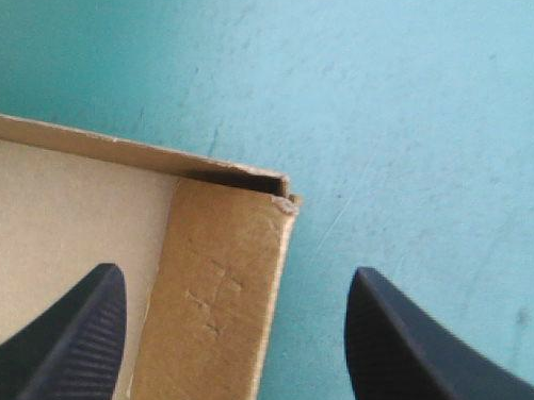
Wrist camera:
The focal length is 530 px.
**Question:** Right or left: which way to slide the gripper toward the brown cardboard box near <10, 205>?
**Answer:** left

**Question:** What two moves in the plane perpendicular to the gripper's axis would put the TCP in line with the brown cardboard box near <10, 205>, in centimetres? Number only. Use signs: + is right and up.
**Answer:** (-12.5, -5.4)

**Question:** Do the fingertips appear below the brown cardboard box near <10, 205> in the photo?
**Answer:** yes

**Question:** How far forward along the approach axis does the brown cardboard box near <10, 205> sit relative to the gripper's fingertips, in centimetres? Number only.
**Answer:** 16.7

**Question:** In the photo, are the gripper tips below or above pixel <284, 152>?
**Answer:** below

